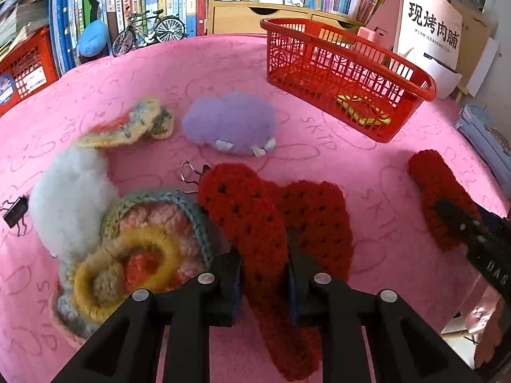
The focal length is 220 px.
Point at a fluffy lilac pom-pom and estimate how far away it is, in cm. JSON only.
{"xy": [238, 124], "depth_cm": 15.5}
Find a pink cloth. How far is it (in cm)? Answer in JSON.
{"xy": [397, 255], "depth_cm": 13.7}
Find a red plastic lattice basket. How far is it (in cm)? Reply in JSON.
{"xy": [332, 69], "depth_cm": 19.5}
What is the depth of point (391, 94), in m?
0.17
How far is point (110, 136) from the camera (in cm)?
12.8
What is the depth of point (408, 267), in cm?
13.2
